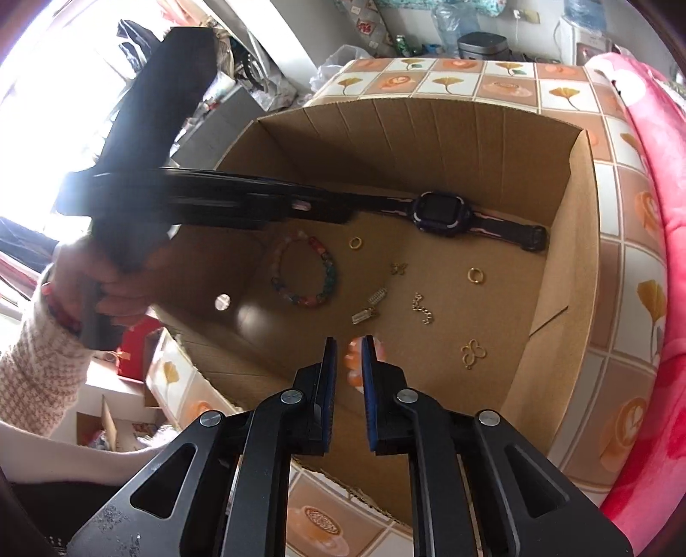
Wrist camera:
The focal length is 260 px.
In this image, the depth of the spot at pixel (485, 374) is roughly 170 millimetres.
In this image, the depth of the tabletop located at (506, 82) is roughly 270 millimetres.
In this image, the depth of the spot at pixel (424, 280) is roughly 217 millimetres.
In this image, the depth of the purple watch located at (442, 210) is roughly 218 millimetres.
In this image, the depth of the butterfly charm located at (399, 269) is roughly 229 millimetres.
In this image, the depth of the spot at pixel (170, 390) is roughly 299 millimetres.
